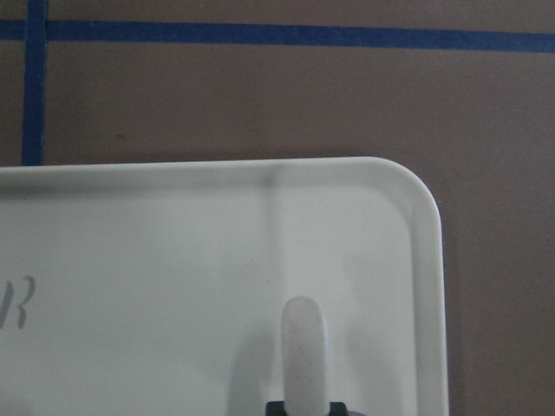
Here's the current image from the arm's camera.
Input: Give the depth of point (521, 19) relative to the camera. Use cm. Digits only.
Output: 20.1
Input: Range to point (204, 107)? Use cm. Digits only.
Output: 19.1
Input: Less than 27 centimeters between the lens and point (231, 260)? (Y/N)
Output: Y.
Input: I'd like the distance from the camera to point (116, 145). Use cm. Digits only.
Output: 18.8
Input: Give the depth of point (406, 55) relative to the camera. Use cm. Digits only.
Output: 19.7
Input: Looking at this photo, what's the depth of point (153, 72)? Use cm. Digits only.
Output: 19.0
